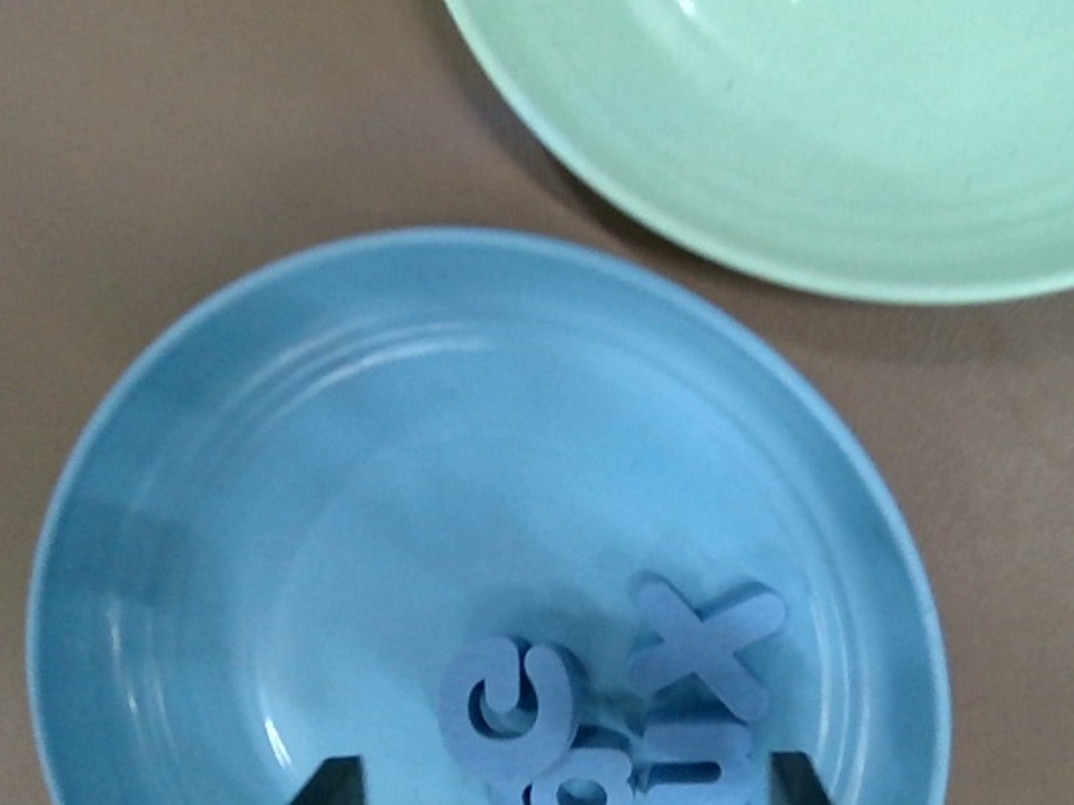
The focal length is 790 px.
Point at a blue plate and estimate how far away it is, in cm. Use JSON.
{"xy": [419, 443], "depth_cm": 17.7}
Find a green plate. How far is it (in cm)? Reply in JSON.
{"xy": [886, 150], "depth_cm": 15.6}
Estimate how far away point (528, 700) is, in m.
0.179
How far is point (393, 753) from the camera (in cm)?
18.8
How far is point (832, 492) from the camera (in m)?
0.158
